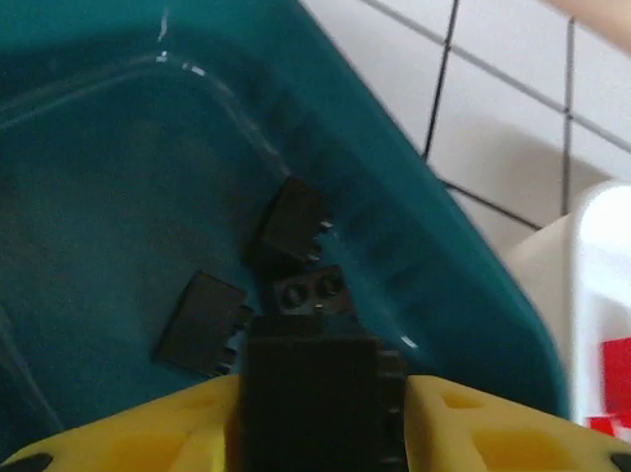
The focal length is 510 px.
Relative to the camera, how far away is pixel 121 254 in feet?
0.66

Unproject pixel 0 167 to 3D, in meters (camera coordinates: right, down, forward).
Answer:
(-0.119, -0.026, 0.192)

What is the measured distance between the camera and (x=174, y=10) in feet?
0.68

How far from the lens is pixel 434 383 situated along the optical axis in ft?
0.28

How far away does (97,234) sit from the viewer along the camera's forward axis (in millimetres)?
199

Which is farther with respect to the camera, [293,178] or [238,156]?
[238,156]

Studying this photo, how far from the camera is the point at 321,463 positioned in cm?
7.5

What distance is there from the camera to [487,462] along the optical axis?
6.5 cm

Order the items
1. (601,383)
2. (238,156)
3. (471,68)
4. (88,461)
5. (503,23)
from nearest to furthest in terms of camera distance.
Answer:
(88,461)
(238,156)
(601,383)
(471,68)
(503,23)

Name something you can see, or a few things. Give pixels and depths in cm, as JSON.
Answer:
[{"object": "teal tub", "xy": [63, 31], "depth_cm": 18.9}]

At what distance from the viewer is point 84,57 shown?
20.6cm

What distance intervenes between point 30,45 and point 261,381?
0.567ft

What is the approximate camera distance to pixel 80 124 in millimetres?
209

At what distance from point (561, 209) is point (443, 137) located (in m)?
0.09

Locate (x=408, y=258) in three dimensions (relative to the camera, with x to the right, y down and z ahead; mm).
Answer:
(39, 9, 215)

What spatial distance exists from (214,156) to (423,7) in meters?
0.19

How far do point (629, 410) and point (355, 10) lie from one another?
0.858 ft

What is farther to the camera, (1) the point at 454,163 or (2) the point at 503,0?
(2) the point at 503,0
